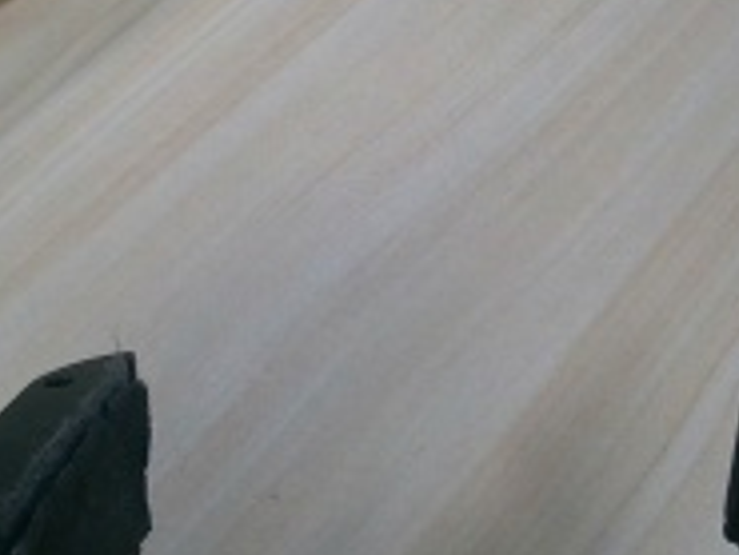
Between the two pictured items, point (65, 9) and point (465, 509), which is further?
point (65, 9)

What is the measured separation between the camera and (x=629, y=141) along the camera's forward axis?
0.177 m

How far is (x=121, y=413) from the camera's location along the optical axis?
92 mm

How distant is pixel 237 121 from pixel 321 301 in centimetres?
4.4

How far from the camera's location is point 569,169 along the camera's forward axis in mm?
174

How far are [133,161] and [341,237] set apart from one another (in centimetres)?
4.4

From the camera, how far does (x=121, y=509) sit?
3.59 inches

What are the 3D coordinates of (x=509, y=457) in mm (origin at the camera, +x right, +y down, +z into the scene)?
(24, 30, 145)

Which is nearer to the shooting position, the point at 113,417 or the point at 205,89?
the point at 113,417

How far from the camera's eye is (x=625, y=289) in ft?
0.528

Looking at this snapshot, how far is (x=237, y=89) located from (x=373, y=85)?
0.028 metres

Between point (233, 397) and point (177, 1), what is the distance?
0.093 metres

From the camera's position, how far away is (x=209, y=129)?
0.176 metres

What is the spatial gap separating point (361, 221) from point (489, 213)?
2.5 cm

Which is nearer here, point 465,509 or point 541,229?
point 465,509

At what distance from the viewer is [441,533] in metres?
0.138

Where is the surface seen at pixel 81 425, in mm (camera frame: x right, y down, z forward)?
(-28, 14, 83)

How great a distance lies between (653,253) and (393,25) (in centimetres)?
7.3

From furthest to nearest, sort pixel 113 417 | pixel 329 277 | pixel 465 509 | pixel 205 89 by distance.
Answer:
pixel 205 89 → pixel 329 277 → pixel 465 509 → pixel 113 417

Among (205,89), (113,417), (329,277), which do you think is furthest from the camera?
(205,89)

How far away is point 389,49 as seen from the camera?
0.187 meters

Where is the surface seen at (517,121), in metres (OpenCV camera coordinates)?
(0.030, -0.031, 0.179)

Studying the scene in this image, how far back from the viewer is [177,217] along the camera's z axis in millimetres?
166
